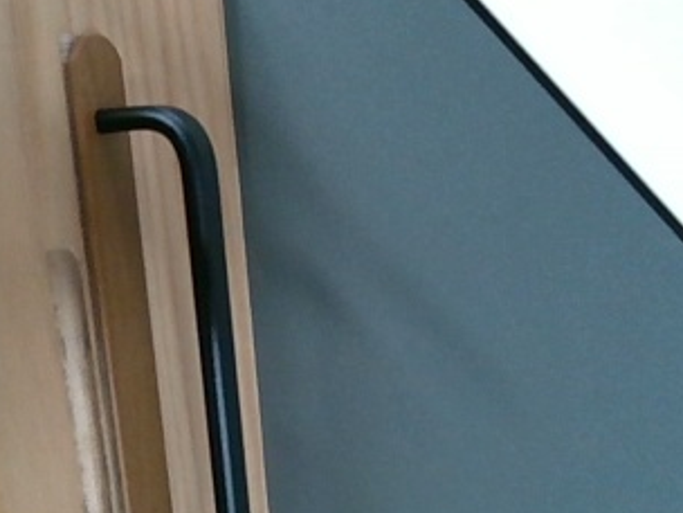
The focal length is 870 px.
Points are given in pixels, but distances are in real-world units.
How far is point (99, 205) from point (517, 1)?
17.9 cm

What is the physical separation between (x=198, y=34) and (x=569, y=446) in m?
0.223

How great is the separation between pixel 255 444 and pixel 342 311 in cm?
7.4

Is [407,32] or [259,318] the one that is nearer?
[407,32]

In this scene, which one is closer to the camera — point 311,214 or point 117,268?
point 117,268

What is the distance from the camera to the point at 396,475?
1.282 ft

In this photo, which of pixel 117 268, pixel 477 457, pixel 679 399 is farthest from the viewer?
pixel 477 457

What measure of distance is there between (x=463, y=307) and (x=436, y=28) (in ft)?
0.368

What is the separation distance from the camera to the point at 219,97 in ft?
1.159

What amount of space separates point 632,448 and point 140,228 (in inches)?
8.62

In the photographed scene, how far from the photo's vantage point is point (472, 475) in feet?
1.255

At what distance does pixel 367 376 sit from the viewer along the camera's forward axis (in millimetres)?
385

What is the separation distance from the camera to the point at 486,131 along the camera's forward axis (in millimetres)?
354

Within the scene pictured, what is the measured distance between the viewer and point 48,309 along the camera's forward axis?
8.68 inches

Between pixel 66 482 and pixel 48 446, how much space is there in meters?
0.014

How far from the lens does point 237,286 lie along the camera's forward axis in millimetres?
374

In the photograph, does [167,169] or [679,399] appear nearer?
[167,169]

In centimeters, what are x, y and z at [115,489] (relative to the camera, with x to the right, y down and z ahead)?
(-6.8, 7.1, 25.4)

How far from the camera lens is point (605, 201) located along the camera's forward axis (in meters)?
0.350

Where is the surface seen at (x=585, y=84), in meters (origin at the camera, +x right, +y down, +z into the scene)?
(0.088, -0.063, 0.338)

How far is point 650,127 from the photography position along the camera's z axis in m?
0.336

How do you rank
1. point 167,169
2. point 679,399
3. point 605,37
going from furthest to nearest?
point 679,399 > point 605,37 > point 167,169

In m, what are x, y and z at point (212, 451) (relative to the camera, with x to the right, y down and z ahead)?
(-0.040, 0.060, 0.263)
